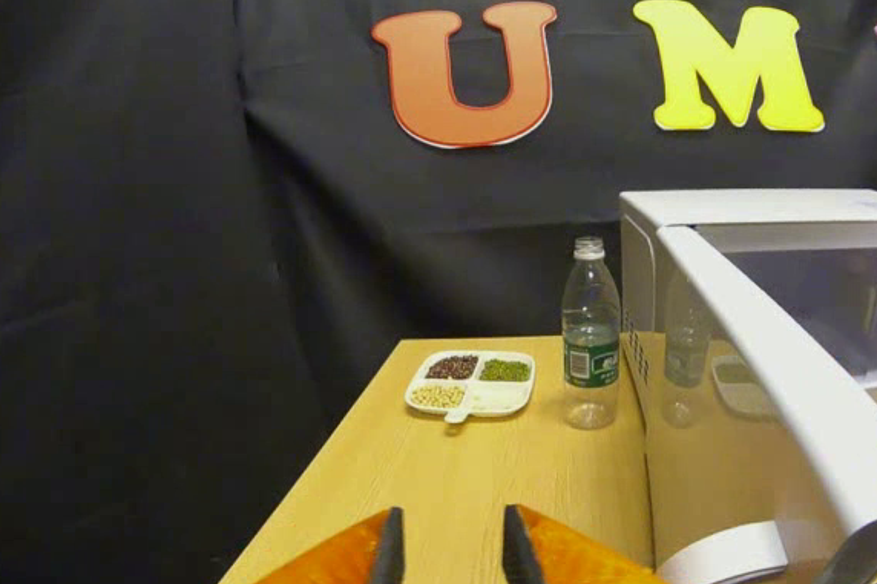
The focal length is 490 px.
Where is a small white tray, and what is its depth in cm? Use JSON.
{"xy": [491, 399], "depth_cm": 54.1}
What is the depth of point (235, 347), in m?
0.711
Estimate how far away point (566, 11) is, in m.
0.665
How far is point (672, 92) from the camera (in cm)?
68.6
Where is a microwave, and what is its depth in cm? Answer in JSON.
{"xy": [805, 514], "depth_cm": 9.7}
